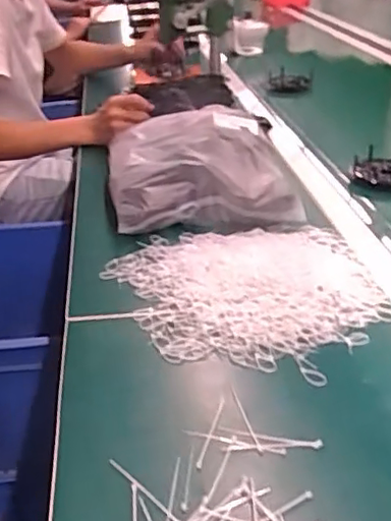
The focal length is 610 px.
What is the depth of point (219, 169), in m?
0.864
